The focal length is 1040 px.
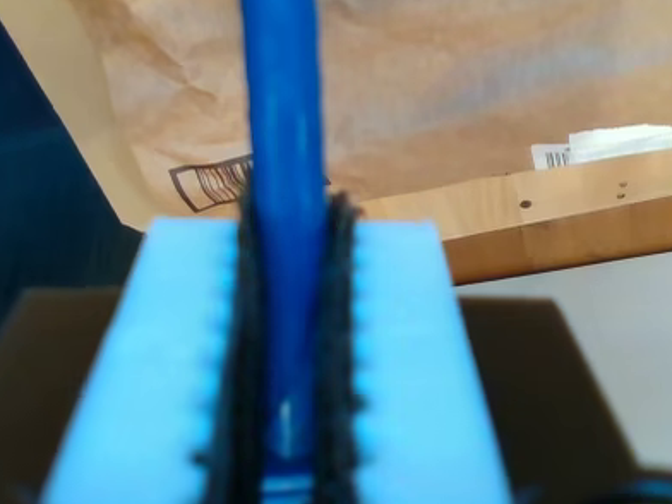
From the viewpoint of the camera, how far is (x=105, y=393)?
83 mm

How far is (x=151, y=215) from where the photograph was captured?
1.855 ft

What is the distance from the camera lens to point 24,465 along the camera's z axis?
7.5 centimetres

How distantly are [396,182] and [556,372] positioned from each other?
0.471 metres

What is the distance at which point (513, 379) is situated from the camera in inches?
3.43

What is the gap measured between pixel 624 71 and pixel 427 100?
94 millimetres

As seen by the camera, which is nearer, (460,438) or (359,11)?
(460,438)

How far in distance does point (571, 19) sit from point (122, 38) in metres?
0.208

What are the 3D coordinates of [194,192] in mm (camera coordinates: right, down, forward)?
(-73, -30, 534)

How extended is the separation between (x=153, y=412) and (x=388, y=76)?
439mm

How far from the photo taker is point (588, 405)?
0.084m

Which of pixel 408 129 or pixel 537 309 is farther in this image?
pixel 408 129

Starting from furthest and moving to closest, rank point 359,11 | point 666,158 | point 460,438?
point 666,158, point 359,11, point 460,438

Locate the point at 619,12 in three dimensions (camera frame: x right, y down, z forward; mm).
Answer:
(128, -108, 478)

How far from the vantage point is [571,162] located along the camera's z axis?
21.45 inches

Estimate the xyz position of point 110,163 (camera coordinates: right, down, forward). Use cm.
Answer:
(-12.0, -4.7, 55.3)

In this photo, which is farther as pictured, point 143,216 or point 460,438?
point 143,216

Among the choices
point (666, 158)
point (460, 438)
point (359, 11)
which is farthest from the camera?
point (666, 158)

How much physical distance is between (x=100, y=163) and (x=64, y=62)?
62 millimetres

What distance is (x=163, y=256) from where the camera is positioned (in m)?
0.104

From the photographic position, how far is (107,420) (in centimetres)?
8.0

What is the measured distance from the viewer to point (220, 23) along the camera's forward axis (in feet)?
1.528

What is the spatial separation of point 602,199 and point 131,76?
34.1 centimetres
